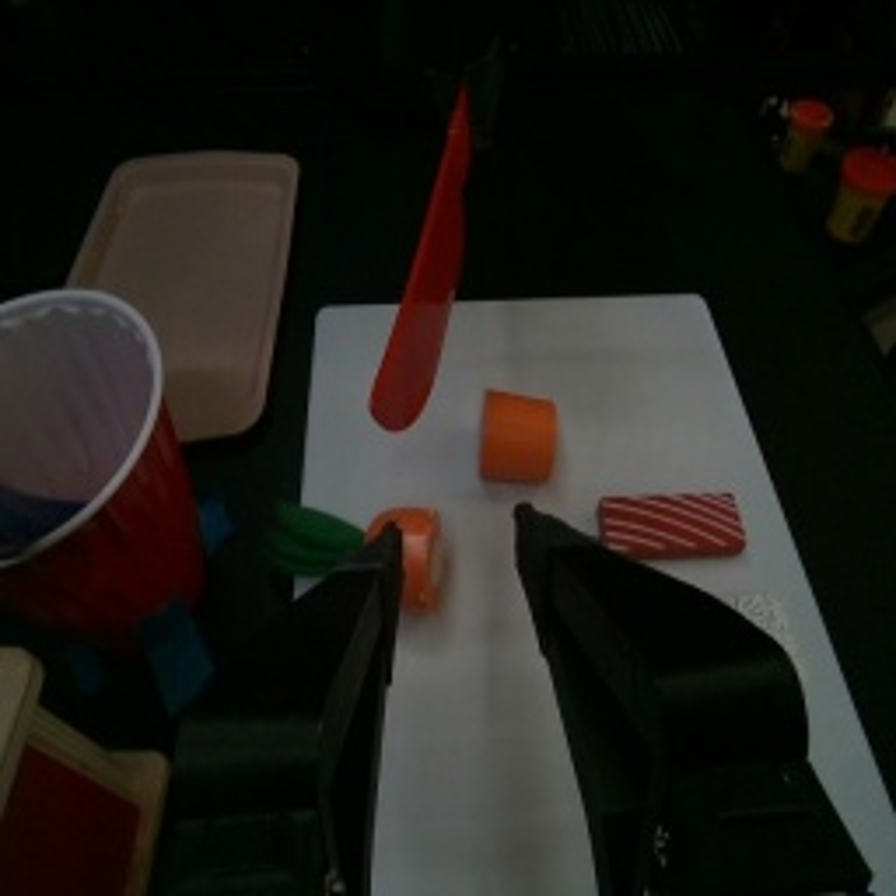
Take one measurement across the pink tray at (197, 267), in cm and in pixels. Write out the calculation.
True size ≈ 14.9 cm
Edges: (72, 274), (276, 303)
Apparent size = √((276 - 72)² + (303 - 274)²) = 206 px
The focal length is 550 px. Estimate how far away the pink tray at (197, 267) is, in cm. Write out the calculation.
Distance from the camera = focal length × true size / apparent size = 550 × 14.9 / 206 = 39.8 cm
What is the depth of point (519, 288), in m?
0.402
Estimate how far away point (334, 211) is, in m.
0.437
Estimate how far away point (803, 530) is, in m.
0.316
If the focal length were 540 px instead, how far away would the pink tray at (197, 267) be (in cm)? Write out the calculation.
Distance from the camera = focal length × true size / apparent size = 540 × 14.9 / 206 = 39.1 cm
